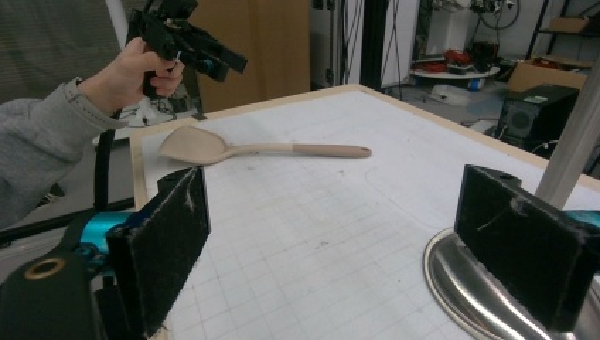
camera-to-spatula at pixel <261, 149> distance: 0.49 meters.
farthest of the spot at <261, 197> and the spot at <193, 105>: The spot at <193, 105>.
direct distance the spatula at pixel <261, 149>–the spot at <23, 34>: 2.37 meters.
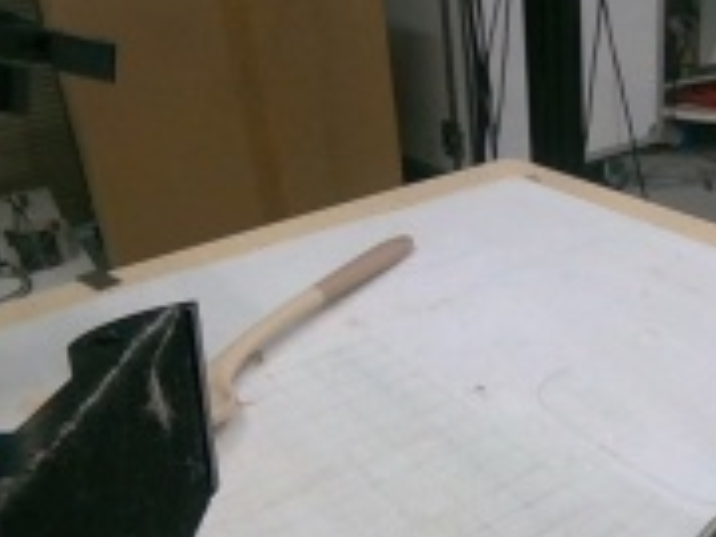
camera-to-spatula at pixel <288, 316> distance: 0.58 meters.
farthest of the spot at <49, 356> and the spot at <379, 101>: The spot at <379, 101>.
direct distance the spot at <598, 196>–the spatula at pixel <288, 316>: 0.33 meters.
